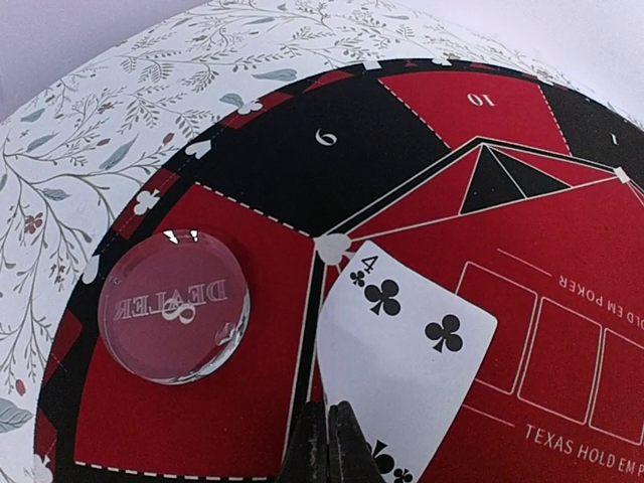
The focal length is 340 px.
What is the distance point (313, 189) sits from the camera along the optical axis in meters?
0.153

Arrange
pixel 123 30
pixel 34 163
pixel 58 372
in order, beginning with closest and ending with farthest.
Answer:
pixel 58 372, pixel 34 163, pixel 123 30

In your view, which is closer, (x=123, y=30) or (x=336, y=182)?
(x=336, y=182)

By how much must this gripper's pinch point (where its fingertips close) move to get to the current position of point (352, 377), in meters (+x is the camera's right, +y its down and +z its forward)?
(0.008, -0.006, 0.015)

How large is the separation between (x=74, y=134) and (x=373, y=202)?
21.1 centimetres

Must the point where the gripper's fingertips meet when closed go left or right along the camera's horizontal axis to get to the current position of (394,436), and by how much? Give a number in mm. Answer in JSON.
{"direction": "right", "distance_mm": 22}

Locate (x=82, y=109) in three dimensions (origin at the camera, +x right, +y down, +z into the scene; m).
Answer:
(-0.189, -0.103, 0.209)

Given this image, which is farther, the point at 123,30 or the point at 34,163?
the point at 123,30

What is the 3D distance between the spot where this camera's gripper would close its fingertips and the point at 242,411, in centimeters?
3.0

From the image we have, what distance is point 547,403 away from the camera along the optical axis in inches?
3.86

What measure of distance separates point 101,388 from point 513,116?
0.264 m

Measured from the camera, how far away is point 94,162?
0.566ft

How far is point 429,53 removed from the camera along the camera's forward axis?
9.42 inches

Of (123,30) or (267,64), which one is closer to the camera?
(267,64)

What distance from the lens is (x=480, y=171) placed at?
16.1 centimetres

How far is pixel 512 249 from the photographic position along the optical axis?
0.444 ft

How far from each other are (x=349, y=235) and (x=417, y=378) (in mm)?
62

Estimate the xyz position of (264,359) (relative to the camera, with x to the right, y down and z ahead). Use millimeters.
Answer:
(-20, 41, 111)

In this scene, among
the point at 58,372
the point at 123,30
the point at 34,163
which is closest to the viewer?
the point at 58,372

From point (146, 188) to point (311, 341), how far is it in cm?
11.2

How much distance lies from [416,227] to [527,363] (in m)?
0.072

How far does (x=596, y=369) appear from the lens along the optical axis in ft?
0.337

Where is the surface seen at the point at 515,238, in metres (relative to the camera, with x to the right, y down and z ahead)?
(0.086, -0.001, 0.138)

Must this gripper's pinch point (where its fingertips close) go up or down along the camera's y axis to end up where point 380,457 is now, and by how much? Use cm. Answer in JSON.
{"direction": "down", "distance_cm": 1.7}

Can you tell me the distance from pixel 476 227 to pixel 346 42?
193 millimetres

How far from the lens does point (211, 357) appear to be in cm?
10.7

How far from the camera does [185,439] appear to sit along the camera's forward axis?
0.311ft
